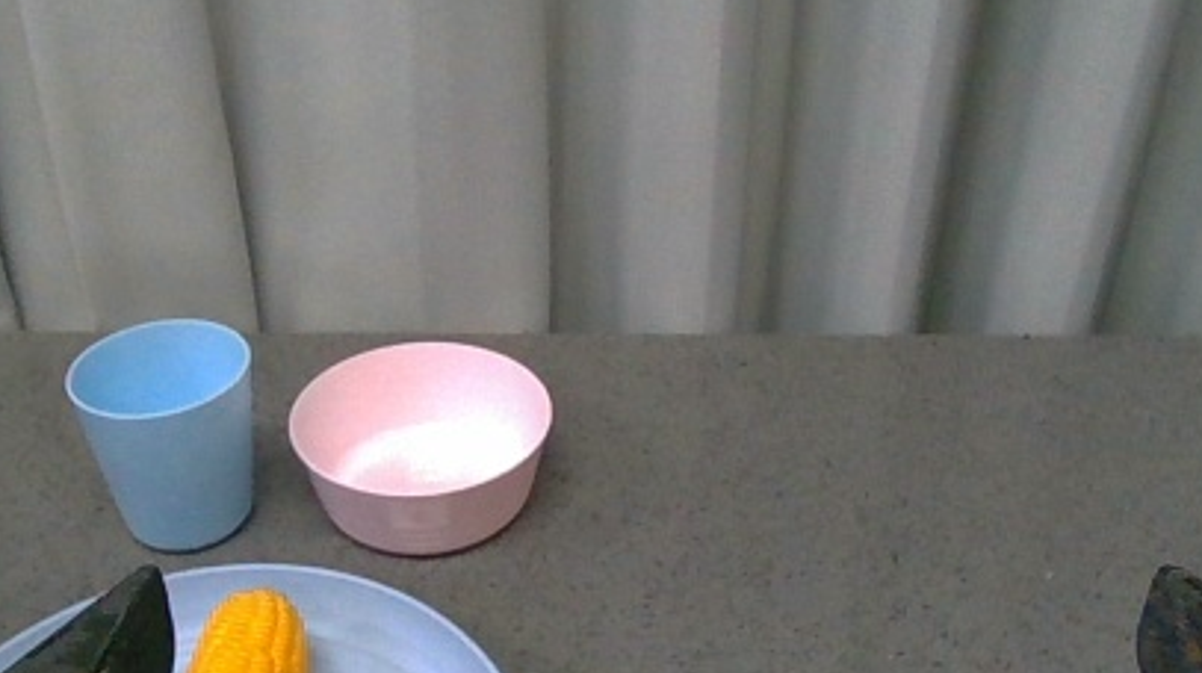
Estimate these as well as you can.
Input: Should the camera swing left or right to bring the blue cup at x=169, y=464 toward the centre of the view?
Output: left
Input: Where would the blue cup land, top or bottom, once the image is given a quarter-turn clockwise?
Output: top
